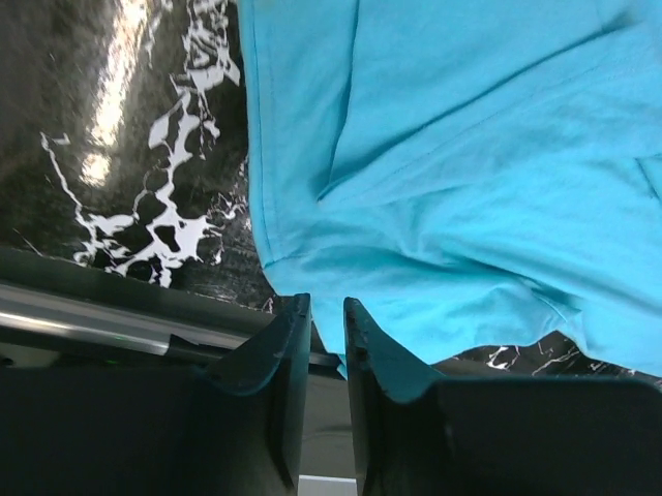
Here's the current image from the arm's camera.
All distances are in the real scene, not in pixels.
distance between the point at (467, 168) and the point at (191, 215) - 14 cm
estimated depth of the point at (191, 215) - 20 cm
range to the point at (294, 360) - 9 cm
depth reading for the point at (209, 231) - 21 cm
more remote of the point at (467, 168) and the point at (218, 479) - the point at (467, 168)
